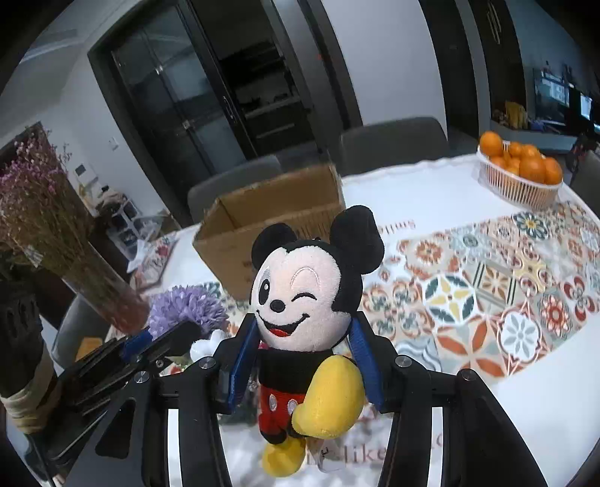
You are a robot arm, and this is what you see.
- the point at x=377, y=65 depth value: 93.1 cm
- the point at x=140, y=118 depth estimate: 117.3 cm
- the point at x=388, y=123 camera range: 60.4 cm
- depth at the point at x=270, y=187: 41.3 cm
